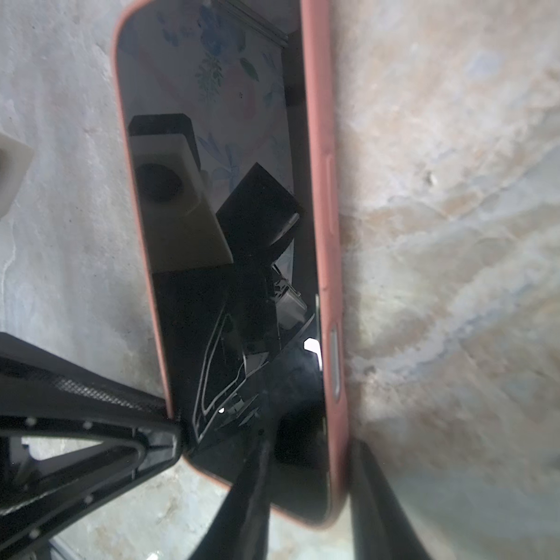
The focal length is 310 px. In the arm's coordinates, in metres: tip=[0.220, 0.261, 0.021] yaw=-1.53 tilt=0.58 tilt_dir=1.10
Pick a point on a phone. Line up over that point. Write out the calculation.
Phone: pixel (219, 145)
Where the gripper would land: (306, 459)
Error right in the image: about -0.025 m
Error up in the image: about 0.085 m
Image right, in the arm's axes = (cos(yaw), sin(yaw)) = (cos(-1.53), sin(-1.53)) = (0.041, -0.999)
Image up, in the arm's axes = (-sin(yaw), cos(yaw)) = (0.999, 0.041)
Move = error right * image right + error up * image up = -0.025 * (0.041, -0.999) + 0.085 * (0.999, 0.041) = (0.084, 0.028) m
Goal = tip + move = (0.220, 0.261) + (0.084, 0.028) = (0.304, 0.289) m
Distance to move = sqrt(0.084^2 + 0.028^2) = 0.089 m
Lined up to begin with (within 0.02 m)? 0.089 >= 0.02, so no
